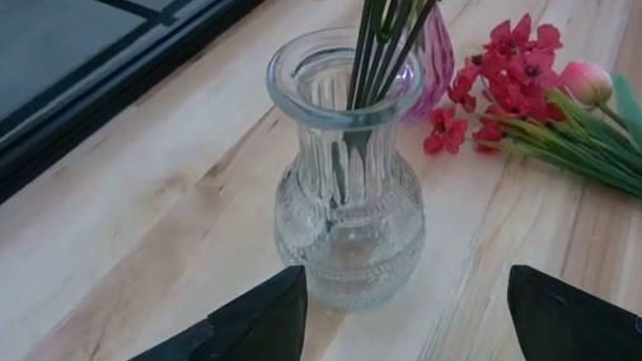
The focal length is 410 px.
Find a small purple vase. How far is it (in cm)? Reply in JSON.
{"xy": [432, 50], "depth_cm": 27.4}
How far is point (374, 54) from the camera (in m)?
0.120
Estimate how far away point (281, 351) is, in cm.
8.6
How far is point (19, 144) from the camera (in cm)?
27.3
